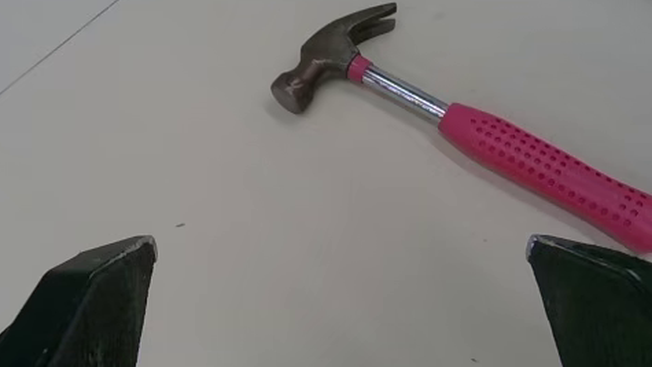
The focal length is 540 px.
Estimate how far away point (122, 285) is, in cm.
8.2
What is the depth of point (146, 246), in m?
0.096
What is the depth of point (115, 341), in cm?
7.9
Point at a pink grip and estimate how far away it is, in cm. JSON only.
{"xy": [638, 219], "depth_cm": 21.2}
